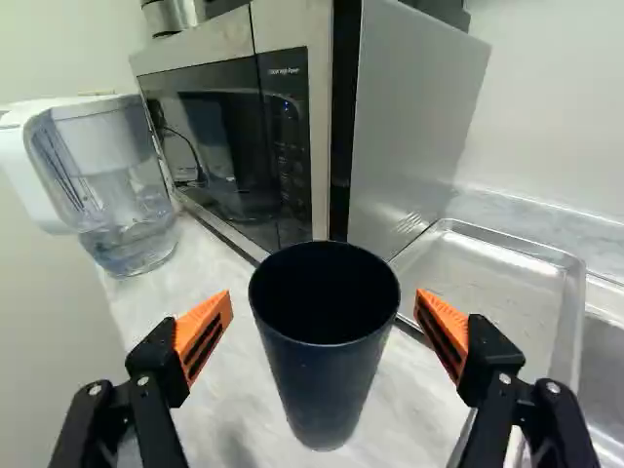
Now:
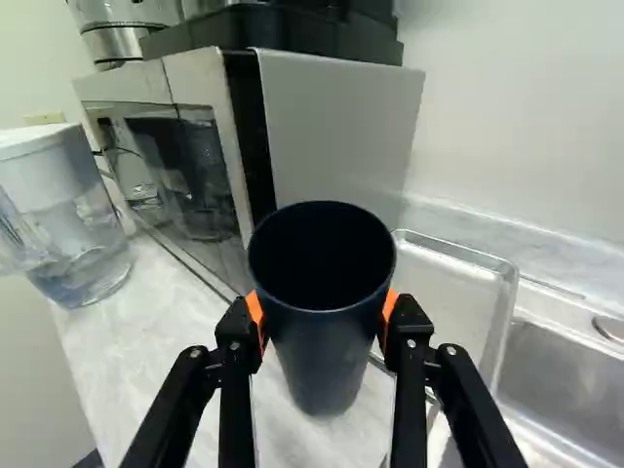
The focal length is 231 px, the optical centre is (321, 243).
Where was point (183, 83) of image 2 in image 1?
[274, 24]
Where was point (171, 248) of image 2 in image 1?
[217, 226]
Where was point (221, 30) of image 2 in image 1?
out of view
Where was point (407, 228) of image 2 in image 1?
[454, 218]
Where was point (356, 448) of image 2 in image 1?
[424, 435]
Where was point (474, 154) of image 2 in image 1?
[538, 138]
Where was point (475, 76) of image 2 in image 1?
[544, 53]
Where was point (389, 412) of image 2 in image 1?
[456, 401]
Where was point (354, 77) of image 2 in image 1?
[435, 36]
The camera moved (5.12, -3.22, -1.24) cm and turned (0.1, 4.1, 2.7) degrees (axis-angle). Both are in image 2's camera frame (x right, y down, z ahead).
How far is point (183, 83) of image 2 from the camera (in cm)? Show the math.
Match in image 1: (274, 24)
Lens distortion: small
Without the rotation = (274, 24) rotated by (-0.1, -4.1, -2.7) degrees = (246, 24)
Parallax in x = 246 - 183 = 63 px
Pixels from centre = 246 - 321 = -75 px
Depth = (focal length · move right - pixels from centre · move ahead) / parallax = (231 · 5.12 - (-75) · (-1.24)) / 63 = (1182.72 - 93) / 63 = 1089.72 / 63 = 17.3 cm
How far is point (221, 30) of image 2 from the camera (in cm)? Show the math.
Match in image 1: out of view, so can't triangulate
Depth by eye ≈ 19.2 cm
